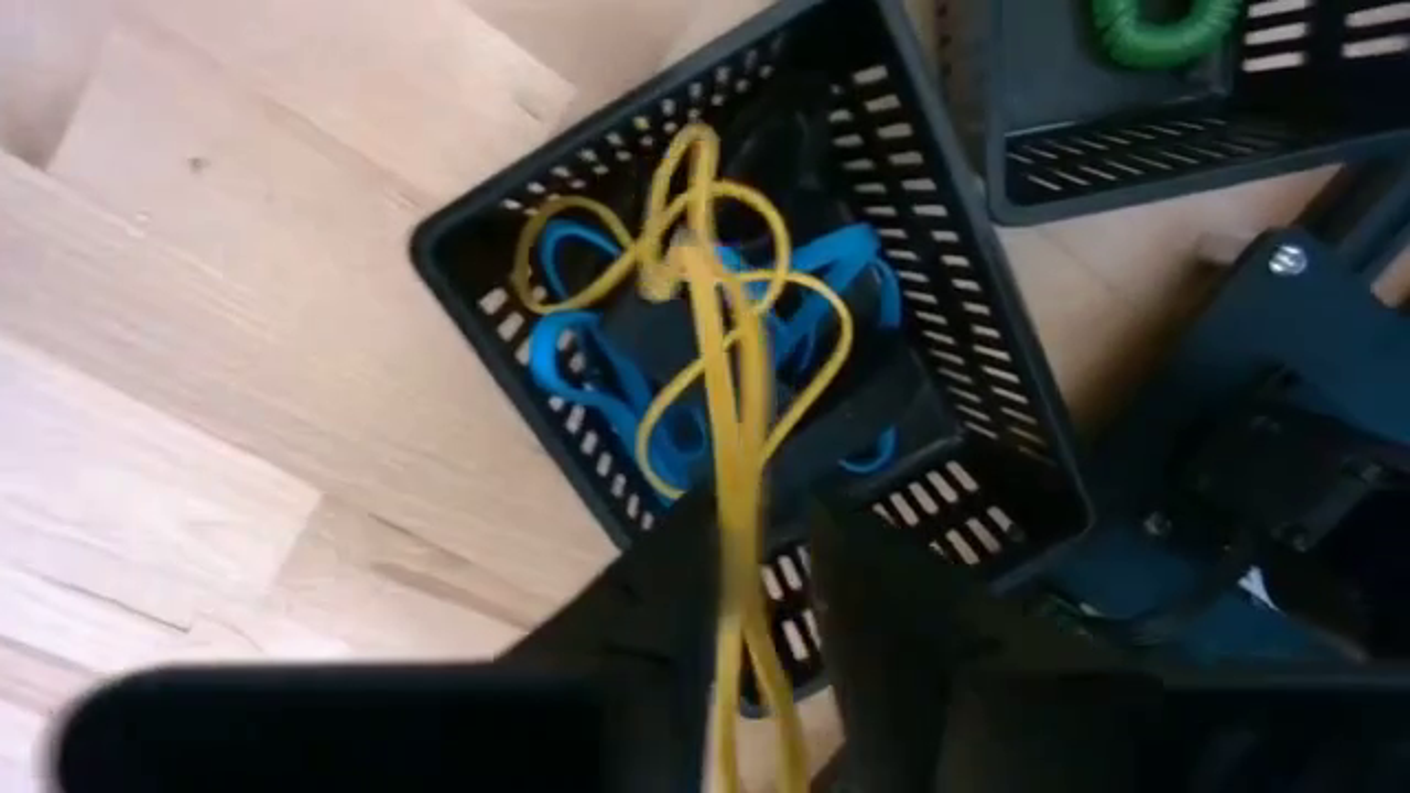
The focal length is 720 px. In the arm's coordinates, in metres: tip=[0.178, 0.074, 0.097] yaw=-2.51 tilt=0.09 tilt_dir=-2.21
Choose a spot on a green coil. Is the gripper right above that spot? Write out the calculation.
Green coil: pixel (1148, 45)
Going straight down, the gripper lands at: (704, 333)
Offset right in the image ≈ 0.121 m
Offset up in the image ≈ 0.080 m
Image right, in the arm's axes = (cos(yaw), sin(yaw)) = (cos(-2.51), sin(-2.51)) = (-0.807, -0.590)
Image up, in the arm's axes = (-sin(yaw), cos(yaw)) = (0.590, -0.807)
Move = offset right × image right + offset up × image up = 0.121 × (-0.807, -0.590) + 0.080 × (0.590, -0.807) = (-0.050, -0.136) m
Target = tip + move = (0.178, 0.074) + (-0.050, -0.136) = (0.128, -0.062) m
Distance to move = √((-0.050)² + (-0.136)²) = 0.145 m
Lined up (within 0.02 m)? 0.145 ≥ 0.02, so no
